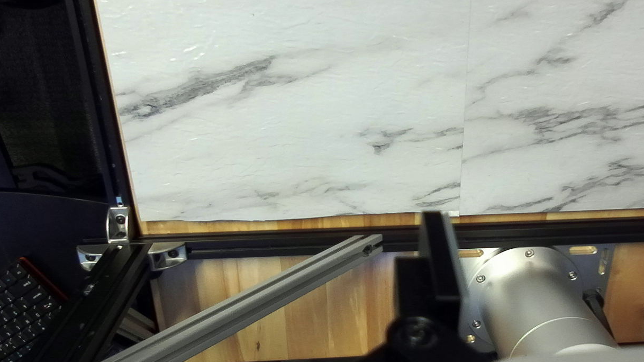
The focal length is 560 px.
> Say the depth of the spot at pixel [510, 157]. Answer in a sentence.
By my estimate, the spot at pixel [510, 157] is 52.0 cm from the camera.
> Tell which is farther away: the spot at pixel [250, 92] or the spot at pixel [26, 160]. Answer in a sentence.
Between the spot at pixel [26, 160] and the spot at pixel [250, 92], the one that lies farther from the camera is the spot at pixel [26, 160].
> which one is more distant the spot at pixel [210, 51] or the spot at pixel [597, 295]
Answer in a sentence.
Out of the spot at pixel [210, 51] and the spot at pixel [597, 295], the one further from the camera is the spot at pixel [597, 295].
